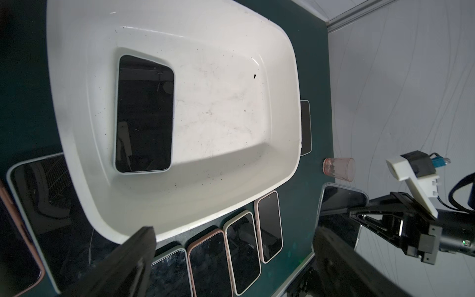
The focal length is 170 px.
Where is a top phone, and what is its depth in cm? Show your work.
Location: (144, 128)
Edges: (142, 172), (146, 60)
Size in the image = √((146 - 142)² + (172 - 60)²) = 112 px
Actual size ≈ 14.4 cm
Depth = focal length · actual size / size in the image = 170 · 14.4 / 112 = 21.9 cm
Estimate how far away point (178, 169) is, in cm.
26.2
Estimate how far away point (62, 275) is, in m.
0.19
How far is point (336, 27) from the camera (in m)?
0.59
